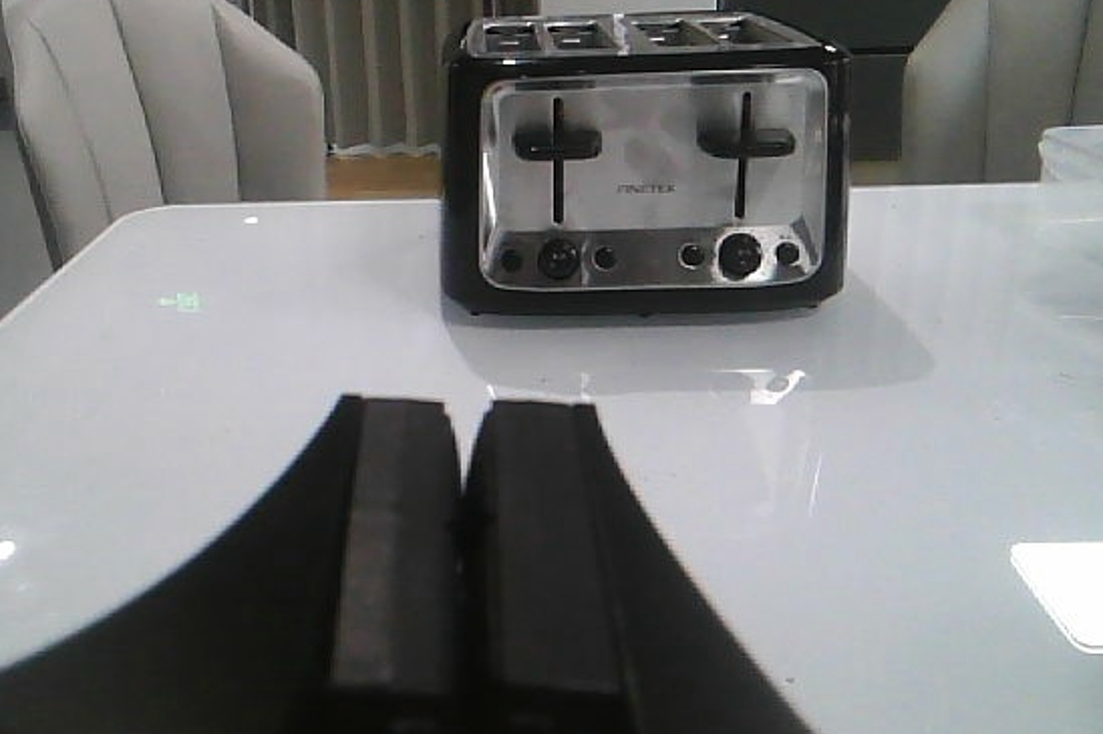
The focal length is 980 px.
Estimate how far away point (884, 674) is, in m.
0.35
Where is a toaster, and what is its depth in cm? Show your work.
Position in the image: (649, 161)
Endpoints: (443, 162), (846, 162)
Apparent size = 846 - 443 = 403 px
Actual size ~ 25.4 cm
Depth = focal length * actual size / apparent size = 980 * 25.4 / 403 = 61.8 cm
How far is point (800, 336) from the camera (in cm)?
62.8
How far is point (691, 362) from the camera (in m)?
0.60
